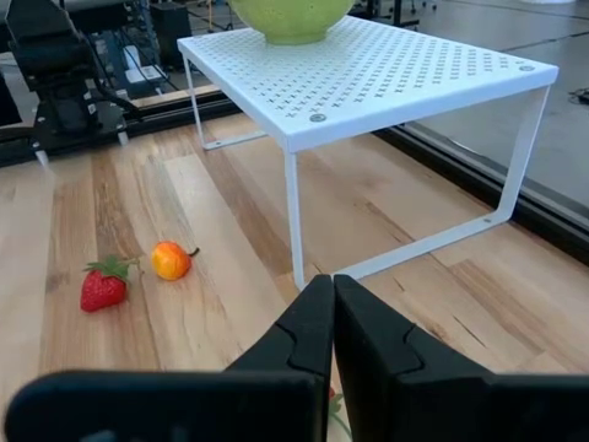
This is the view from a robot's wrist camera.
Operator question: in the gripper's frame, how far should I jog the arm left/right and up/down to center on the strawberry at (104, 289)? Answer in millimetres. left by 158 millimetres, down by 99 millimetres
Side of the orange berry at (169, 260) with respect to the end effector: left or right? left
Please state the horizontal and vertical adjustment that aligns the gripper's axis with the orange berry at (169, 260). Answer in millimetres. left by 115 millimetres, down by 89 millimetres
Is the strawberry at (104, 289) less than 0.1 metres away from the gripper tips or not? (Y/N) N
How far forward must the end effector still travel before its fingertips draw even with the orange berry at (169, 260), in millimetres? 197 millimetres
